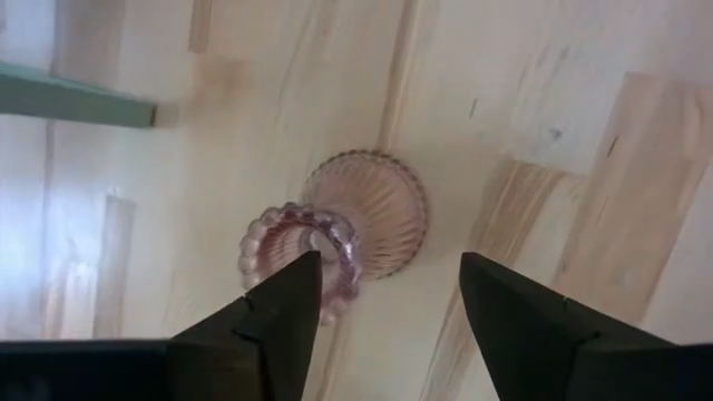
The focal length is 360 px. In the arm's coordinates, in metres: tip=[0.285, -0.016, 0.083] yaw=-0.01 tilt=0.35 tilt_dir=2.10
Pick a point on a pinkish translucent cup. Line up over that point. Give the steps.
Pinkish translucent cup: at (362, 217)
Where the gripper would land: (410, 227)
Gap right in the picture ≈ -0.028 m
Gap up in the picture ≈ 0.007 m
Picture right, in the arm's axes = (cos(yaw), sin(yaw)) = (cos(-0.01), sin(-0.01)) = (1.000, -0.010)
Picture up, in the arm's axes = (-sin(yaw), cos(yaw)) = (0.010, 1.000)
Move = gap right * picture right + gap up * picture up = -0.028 * (1.000, -0.010) + 0.007 * (0.010, 1.000) = (-0.028, 0.007) m
New position = tip + move = (0.285, -0.016) + (-0.028, 0.007) = (0.257, -0.009) m
Length of the move = sqrt((-0.028)^2 + 0.007^2) = 0.029 m
Lined up before the move (within 0.02 m)? 0.029 >= 0.02, so no
